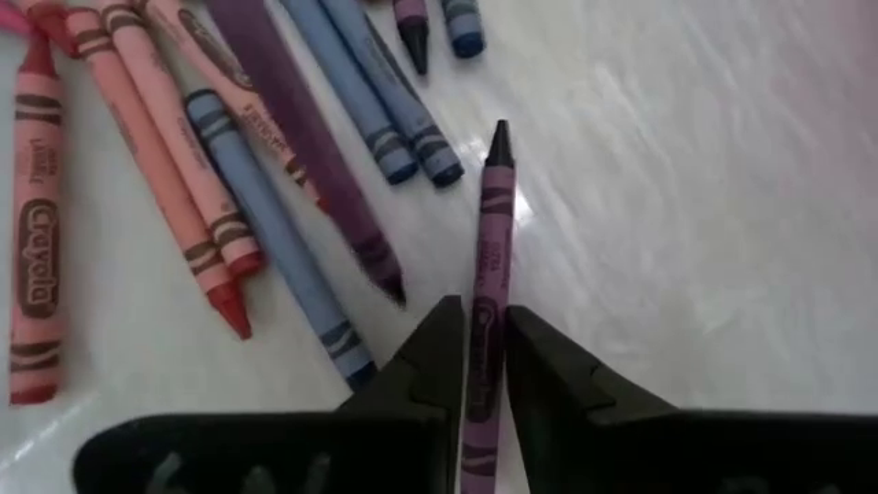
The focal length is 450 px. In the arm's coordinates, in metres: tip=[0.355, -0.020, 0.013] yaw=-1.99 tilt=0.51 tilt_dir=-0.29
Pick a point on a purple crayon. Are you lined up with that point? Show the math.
Purple crayon: pixel (489, 239)
Spot straight below the gripper: (485, 324)
Gap right in the picture ≈ 0.001 m
Gap up in the picture ≈ 0.019 m
Picture right, in the arm's axes = (cos(yaw), sin(yaw)) = (cos(-1.99), sin(-1.99)) = (-0.407, -0.913)
Picture up, in the arm's axes = (-sin(yaw), cos(yaw)) = (0.913, -0.407)
Move = gap right · picture right + gap up · picture up = 0.001 · (-0.407, -0.913) + 0.019 · (0.913, -0.407) = (0.017, -0.009) m
New position = tip + move = (0.355, -0.020) + (0.017, -0.009) = (0.372, -0.029) m
Length of the move = √(0.017² + (-0.009)²) = 0.019 m
Lined up (within 0.02 m)? 0.019 < 0.02, so yes
